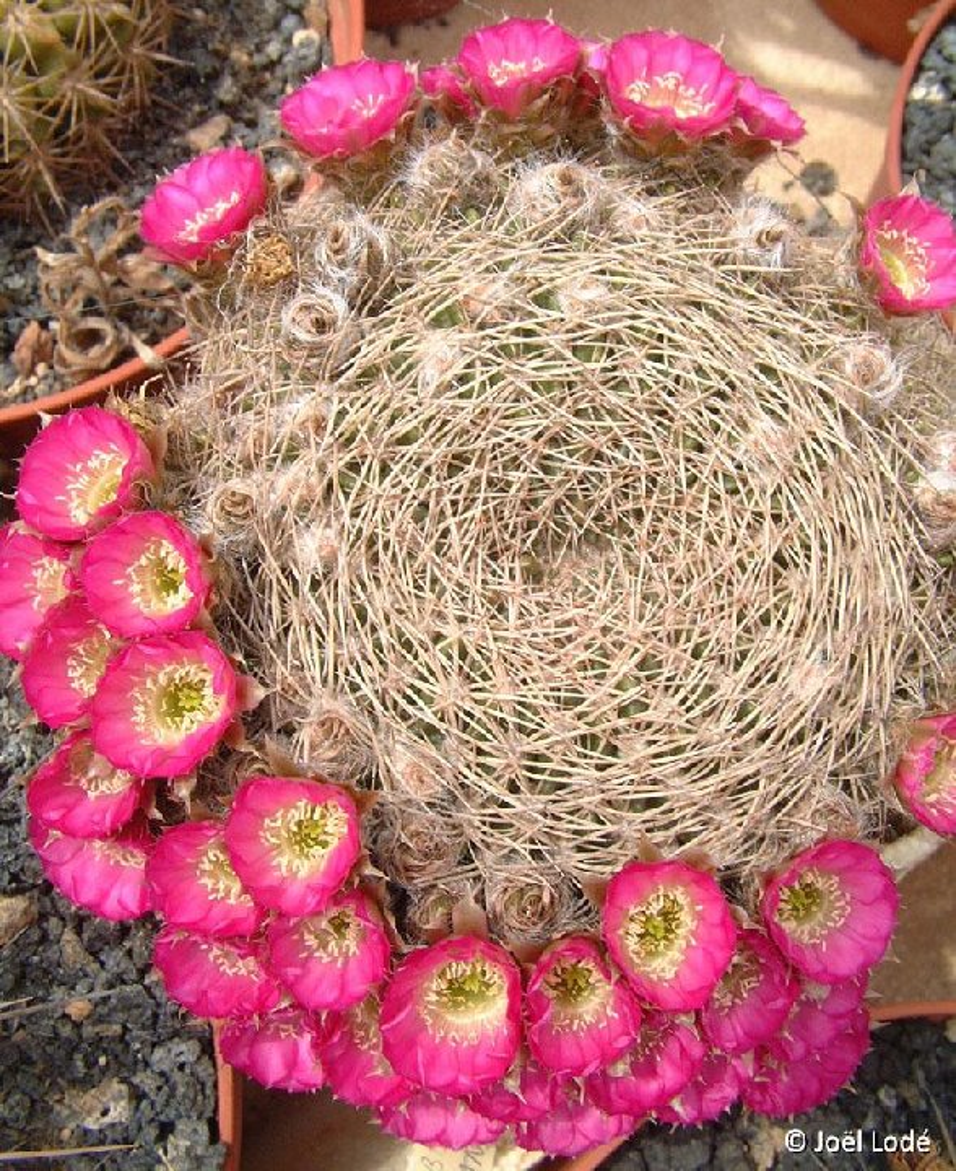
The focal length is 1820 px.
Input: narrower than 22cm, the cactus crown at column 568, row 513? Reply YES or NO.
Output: YES
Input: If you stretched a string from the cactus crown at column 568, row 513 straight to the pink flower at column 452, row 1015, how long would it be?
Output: approximately 9.5cm
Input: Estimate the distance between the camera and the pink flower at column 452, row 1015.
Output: approximately 32.4cm
